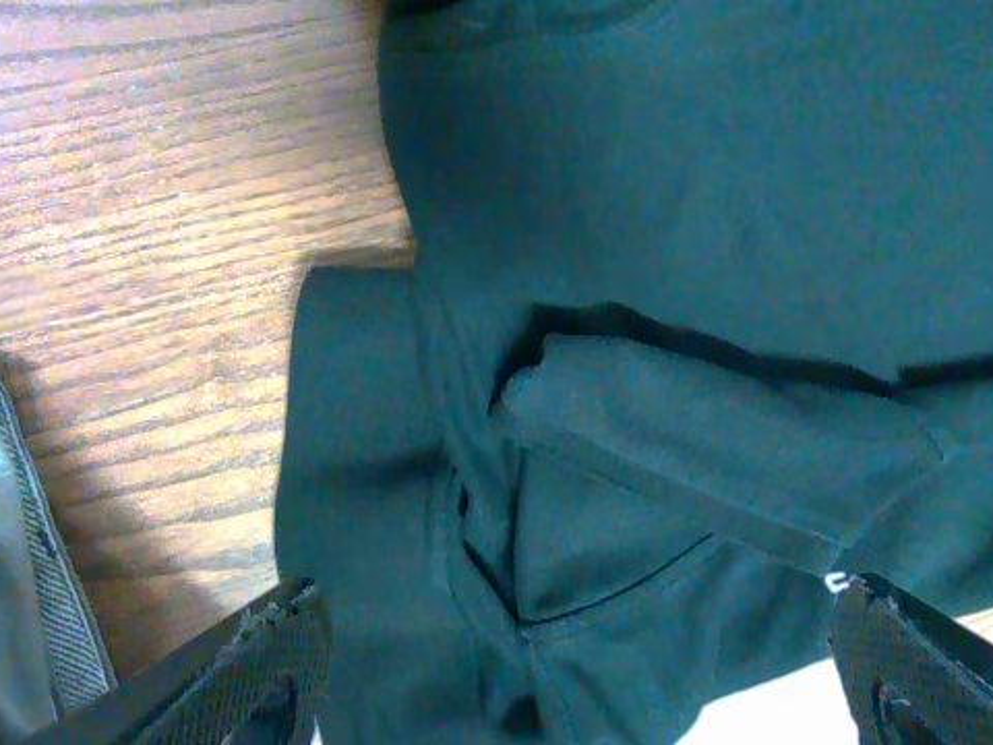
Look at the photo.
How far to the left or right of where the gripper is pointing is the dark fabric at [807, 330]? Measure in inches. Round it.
right 4 inches
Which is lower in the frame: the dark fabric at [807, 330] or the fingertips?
the fingertips
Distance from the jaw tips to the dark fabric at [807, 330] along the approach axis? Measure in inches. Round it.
about 8 inches
